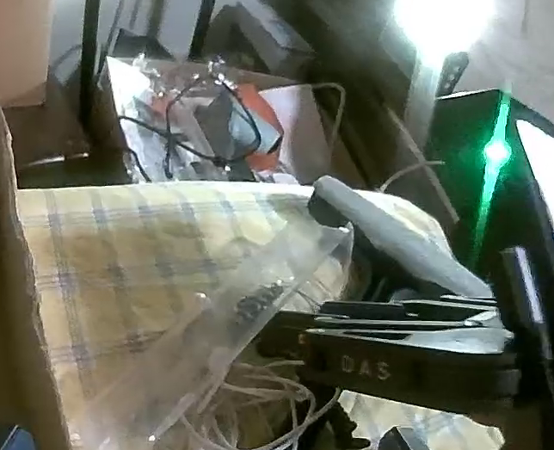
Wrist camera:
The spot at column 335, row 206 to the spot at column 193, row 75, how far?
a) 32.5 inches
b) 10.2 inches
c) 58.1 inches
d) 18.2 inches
d) 18.2 inches

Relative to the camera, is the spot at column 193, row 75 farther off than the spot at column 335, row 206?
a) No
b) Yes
b) Yes

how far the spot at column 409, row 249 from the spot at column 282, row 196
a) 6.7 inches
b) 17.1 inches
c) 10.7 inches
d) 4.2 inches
d) 4.2 inches

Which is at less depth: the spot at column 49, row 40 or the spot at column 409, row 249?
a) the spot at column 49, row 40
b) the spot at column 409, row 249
b) the spot at column 409, row 249

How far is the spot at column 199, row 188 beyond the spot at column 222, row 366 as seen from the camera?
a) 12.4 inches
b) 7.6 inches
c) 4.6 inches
c) 4.6 inches

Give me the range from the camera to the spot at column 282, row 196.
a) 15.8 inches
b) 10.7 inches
a) 15.8 inches

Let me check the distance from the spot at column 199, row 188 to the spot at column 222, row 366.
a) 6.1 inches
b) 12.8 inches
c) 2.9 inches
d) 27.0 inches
a) 6.1 inches

